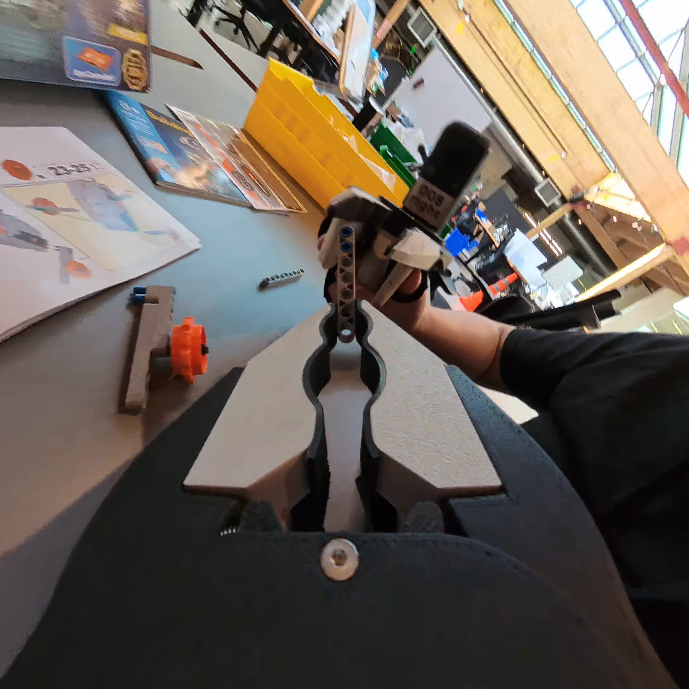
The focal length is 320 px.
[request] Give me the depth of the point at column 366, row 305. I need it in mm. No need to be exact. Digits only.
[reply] 127
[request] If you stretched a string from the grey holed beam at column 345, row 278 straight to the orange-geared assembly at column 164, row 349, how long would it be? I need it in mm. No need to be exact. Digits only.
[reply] 120
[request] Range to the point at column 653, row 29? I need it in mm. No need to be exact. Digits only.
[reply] 4522
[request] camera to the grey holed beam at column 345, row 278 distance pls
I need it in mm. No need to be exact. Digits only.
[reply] 143
